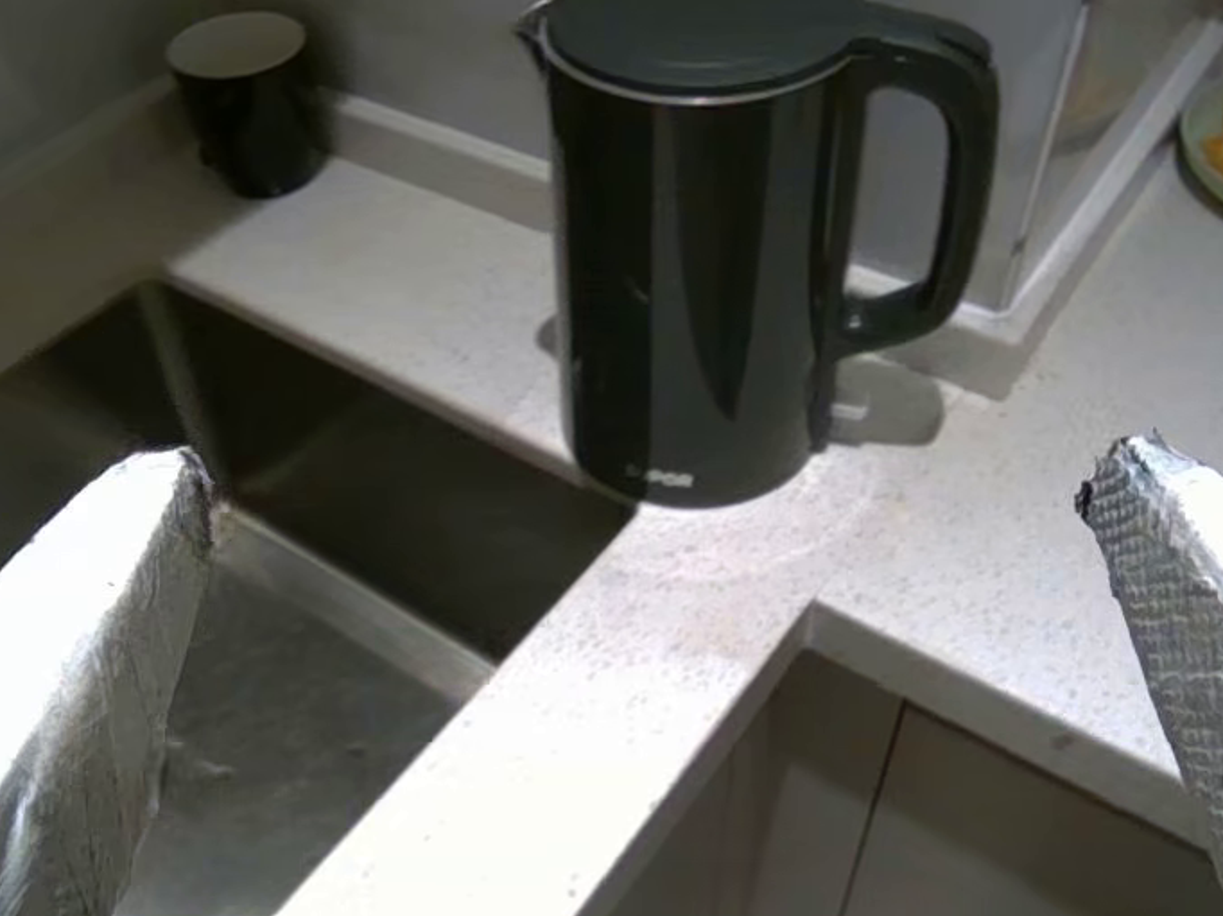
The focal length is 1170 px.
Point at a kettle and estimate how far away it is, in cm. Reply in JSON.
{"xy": [716, 223], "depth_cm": 48.0}
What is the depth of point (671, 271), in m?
0.501
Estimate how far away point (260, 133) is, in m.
0.766
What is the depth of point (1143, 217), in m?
0.722
